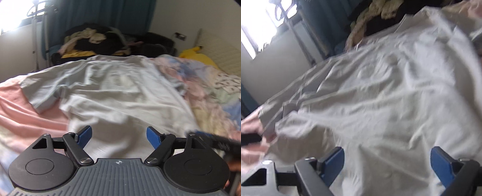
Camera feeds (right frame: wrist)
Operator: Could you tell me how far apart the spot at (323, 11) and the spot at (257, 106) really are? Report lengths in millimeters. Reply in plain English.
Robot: The straight-line distance between the spot at (323, 11) and the spot at (257, 106) is 1189 millimeters.
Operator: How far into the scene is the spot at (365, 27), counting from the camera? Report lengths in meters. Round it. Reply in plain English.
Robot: Along the camera's viewing axis, the spot at (365, 27) is 1.28 meters out.
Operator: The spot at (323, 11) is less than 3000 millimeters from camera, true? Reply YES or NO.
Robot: YES
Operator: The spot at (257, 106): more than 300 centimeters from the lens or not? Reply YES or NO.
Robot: NO
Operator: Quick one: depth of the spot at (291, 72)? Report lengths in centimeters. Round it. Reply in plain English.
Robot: From where the picture was taken, the spot at (291, 72) is about 171 centimeters away.
